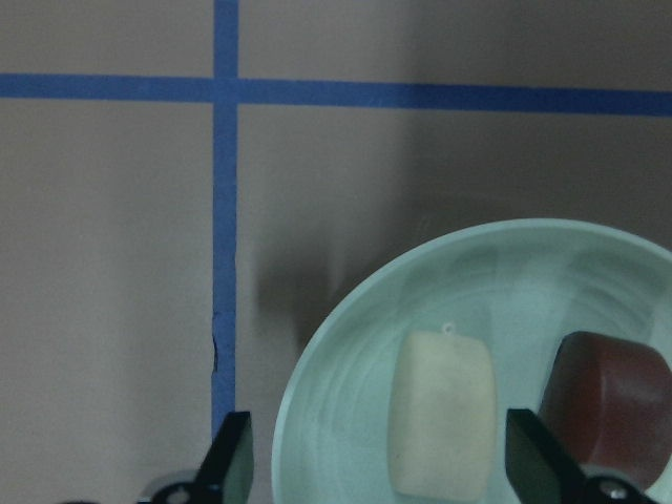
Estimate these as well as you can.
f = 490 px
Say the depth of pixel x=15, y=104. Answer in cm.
19.8 cm, roughly.
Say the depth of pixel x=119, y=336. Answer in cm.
21.0 cm, roughly.
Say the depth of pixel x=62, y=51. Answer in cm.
19.5 cm, roughly.
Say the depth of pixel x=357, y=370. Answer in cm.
20.3 cm, roughly.
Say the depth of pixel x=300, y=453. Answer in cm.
19.9 cm, roughly.
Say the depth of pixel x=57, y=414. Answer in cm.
21.4 cm, roughly.
